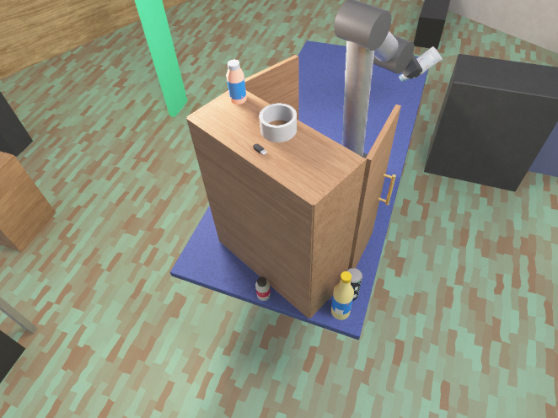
Checking: how far is the bottle at (236,83) from my camera right now?
Around 1.1 m.

What is the direct line distance between the bottle at (236,83) and pixel (421,369)?
Around 1.6 m.

From the camera's viewpoint, is pixel (237,276) closer in than pixel (99,410)?
Yes.

How far is pixel (339,124) from where the picture was taken?
Around 2.0 m.

